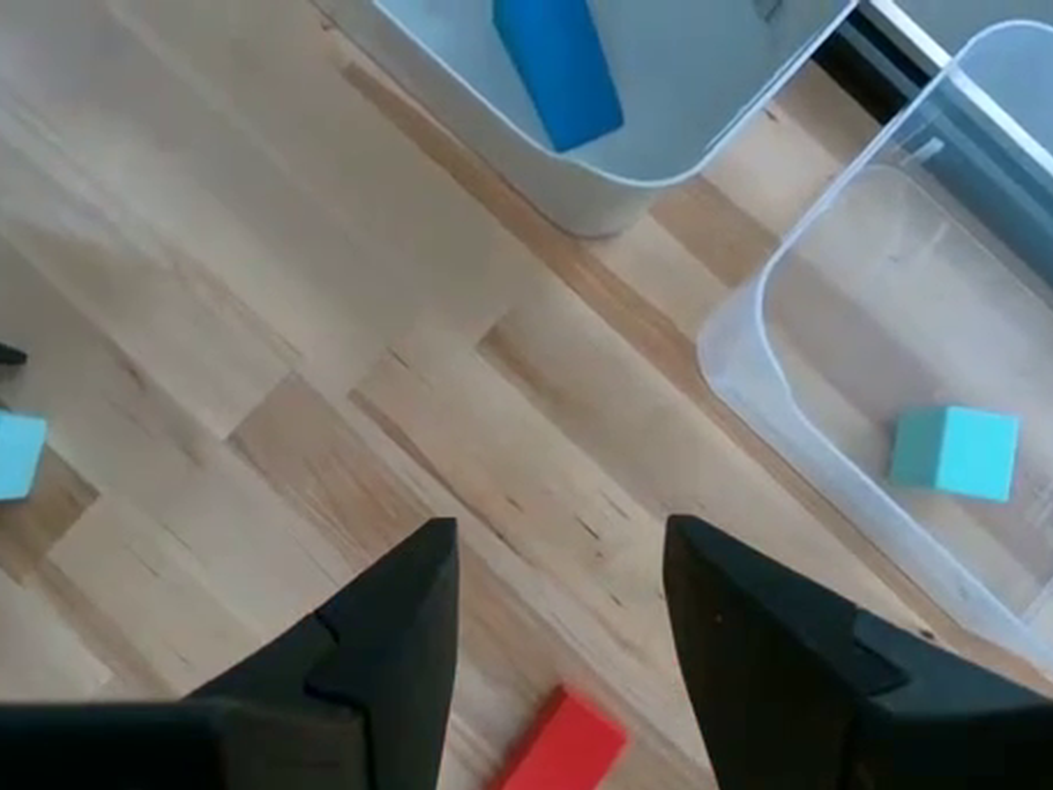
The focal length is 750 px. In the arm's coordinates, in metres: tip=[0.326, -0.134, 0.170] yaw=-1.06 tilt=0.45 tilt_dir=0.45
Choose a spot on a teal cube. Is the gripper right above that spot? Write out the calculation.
Teal cube: at (957, 451)
Spot straight below the gripper: (513, 509)
Offset right in the picture ≈ 0.158 m
Offset up in the picture ≈ 0.022 m
Picture right, in the arm's axes = (cos(yaw), sin(yaw)) = (cos(-1.06), sin(-1.06)) = (0.489, -0.872)
Picture up, in the arm's axes = (-sin(yaw), cos(yaw)) = (0.872, 0.489)
Move = offset right × picture right + offset up × picture up = 0.158 × (0.489, -0.872) + 0.022 × (0.872, 0.489) = (0.096, -0.127) m
Goal = tip + move = (0.326, -0.134) + (0.096, -0.127) = (0.422, -0.261) m
Distance to move = √(0.096² + (-0.127)²) = 0.159 m
Lined up (within 0.02 m)? 0.159 ≥ 0.02, so no
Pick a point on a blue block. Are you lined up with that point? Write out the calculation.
Blue block: at (559, 68)
Spot straight below the gripper: (513, 509)
Offset right in the picture ≈ 0.016 m
Offset up in the picture ≈ 0.170 m
Picture right, in the arm's axes = (cos(yaw), sin(yaw)) = (cos(-1.06), sin(-1.06)) = (0.489, -0.872)
Picture up, in the arm's axes = (-sin(yaw), cos(yaw)) = (0.872, 0.489)
Move = offset right × picture right + offset up × picture up = 0.016 × (0.489, -0.872) + 0.170 × (0.872, 0.489) = (0.156, 0.069) m
Goal = tip + move = (0.326, -0.134) + (0.156, 0.069) = (0.482, -0.065) m
Distance to move = √(0.156² + 0.069²) = 0.171 m
Lined up (within 0.02 m)? 0.171 ≥ 0.02, so no
